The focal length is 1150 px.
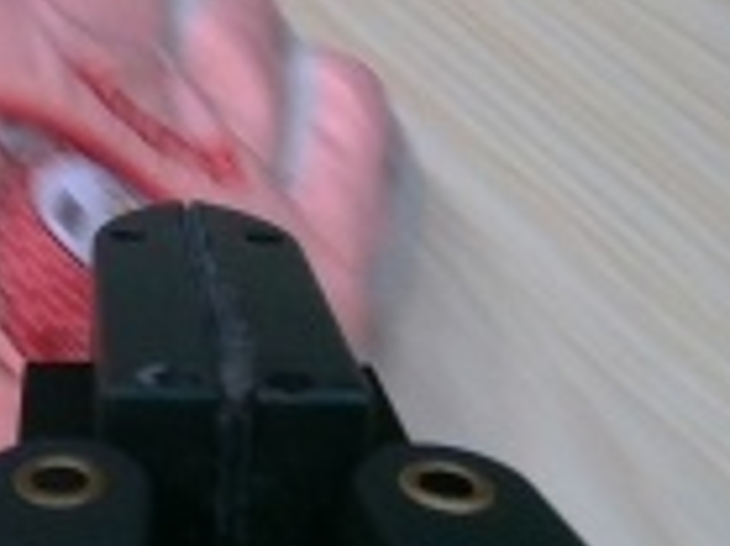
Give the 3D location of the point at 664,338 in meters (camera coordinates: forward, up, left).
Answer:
(0.257, -0.013, -0.058)

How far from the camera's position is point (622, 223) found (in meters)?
0.27

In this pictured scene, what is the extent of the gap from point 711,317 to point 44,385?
196mm

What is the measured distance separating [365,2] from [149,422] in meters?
0.23

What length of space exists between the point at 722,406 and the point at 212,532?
187mm

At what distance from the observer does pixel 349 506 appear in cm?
7.5

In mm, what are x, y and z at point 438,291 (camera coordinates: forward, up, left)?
(254, -4, -14)

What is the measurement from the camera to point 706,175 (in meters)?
0.28

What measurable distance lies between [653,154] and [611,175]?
0.01 metres

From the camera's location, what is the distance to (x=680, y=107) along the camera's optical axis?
0.953ft

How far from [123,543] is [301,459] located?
17mm

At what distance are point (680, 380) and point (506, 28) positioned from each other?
3.82 inches

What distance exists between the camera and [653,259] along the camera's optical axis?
267 mm

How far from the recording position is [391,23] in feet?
0.96

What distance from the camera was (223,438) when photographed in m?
0.08

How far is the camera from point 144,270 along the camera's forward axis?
0.315 ft

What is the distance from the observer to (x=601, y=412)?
0.24 m

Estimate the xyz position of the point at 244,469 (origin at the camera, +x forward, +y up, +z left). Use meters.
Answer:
(0.080, -0.013, 0.008)
